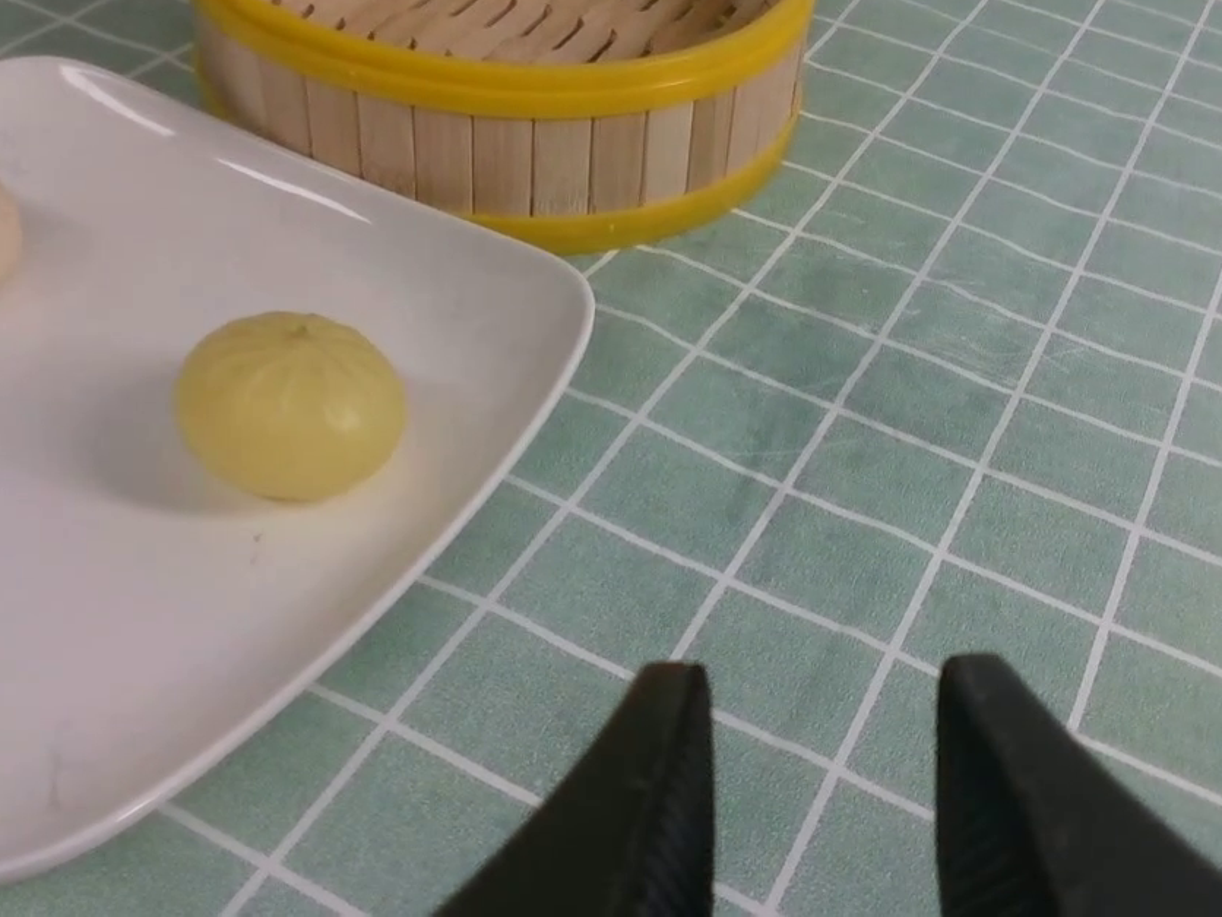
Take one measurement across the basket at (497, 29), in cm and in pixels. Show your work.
Actual size ≈ 20.5 cm
Opposite edges: (196, 58), (801, 58)
Size in the image = 801 - 196 = 605 px
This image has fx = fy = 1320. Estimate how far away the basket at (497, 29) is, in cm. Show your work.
Distance from the camera = focal length · actual size / size in the image = 1320 · 20.5 / 605 = 44.7 cm
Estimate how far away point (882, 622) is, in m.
0.35
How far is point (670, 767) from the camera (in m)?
0.09
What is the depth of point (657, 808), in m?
0.09
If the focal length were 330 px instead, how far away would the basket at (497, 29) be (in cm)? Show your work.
Distance from the camera = focal length · actual size / size in the image = 330 · 20.5 / 605 = 11.2 cm
